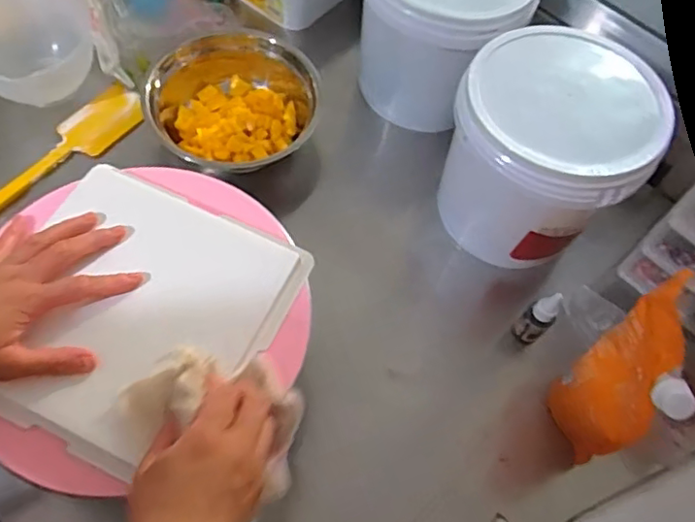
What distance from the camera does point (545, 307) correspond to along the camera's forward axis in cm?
61.3

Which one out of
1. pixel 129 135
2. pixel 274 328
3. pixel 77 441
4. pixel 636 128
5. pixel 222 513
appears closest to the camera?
pixel 222 513

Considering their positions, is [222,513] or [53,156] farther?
[53,156]

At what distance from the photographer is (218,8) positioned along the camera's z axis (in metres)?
0.781

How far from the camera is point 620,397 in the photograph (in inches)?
21.40

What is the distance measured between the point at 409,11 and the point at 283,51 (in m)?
0.172

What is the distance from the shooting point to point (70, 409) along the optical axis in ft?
1.492

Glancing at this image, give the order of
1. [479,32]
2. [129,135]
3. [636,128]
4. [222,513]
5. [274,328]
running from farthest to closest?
[129,135] > [479,32] > [636,128] > [274,328] > [222,513]

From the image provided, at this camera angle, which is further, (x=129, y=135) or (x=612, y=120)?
(x=129, y=135)

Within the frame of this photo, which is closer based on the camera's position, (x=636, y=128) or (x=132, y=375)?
(x=132, y=375)

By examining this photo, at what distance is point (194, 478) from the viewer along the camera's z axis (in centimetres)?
37.1

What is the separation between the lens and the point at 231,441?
15.53 inches

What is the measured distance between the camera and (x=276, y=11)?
830 mm

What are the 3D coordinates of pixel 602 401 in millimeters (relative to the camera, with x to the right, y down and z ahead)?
(236, 130, 559)

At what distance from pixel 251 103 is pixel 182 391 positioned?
1.411 ft

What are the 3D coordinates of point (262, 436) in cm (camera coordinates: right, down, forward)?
(-5.9, 12.2, 42.1)

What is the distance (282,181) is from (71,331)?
0.329 metres

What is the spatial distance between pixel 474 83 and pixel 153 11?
439 millimetres

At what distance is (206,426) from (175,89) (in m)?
0.524

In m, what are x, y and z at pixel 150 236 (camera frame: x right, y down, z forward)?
(-0.171, -0.022, 0.524)

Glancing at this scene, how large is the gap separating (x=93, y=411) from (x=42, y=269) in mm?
123

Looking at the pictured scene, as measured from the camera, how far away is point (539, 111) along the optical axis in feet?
1.900

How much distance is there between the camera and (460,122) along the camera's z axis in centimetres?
58.9
